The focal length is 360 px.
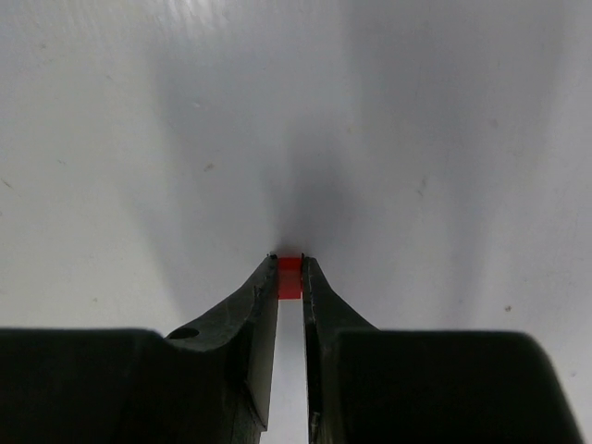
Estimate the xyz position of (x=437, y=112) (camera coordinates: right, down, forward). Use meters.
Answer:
(0.044, -0.035, 0.118)

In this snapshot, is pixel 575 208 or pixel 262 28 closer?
pixel 262 28

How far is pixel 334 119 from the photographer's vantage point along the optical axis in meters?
0.120

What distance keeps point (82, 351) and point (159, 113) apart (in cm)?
10.3

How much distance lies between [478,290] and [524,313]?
27mm

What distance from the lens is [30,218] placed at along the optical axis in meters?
0.141

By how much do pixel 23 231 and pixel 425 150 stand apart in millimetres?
158

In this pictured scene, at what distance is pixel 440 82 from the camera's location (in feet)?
0.373

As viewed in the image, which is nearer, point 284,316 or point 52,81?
point 52,81

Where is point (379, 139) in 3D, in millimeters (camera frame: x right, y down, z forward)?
(26, -27, 123)

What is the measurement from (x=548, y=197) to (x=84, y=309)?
200 millimetres

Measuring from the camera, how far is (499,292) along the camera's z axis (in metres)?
0.157

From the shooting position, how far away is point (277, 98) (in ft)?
0.383

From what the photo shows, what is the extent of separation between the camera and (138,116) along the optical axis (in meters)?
0.120

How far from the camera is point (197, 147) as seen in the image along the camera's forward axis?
0.411 feet

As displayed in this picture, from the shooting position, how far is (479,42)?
108 mm

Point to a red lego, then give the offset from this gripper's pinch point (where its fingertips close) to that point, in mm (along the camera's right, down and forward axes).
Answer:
(290, 278), offset (0, 5, -4)

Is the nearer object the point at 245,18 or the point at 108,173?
the point at 245,18
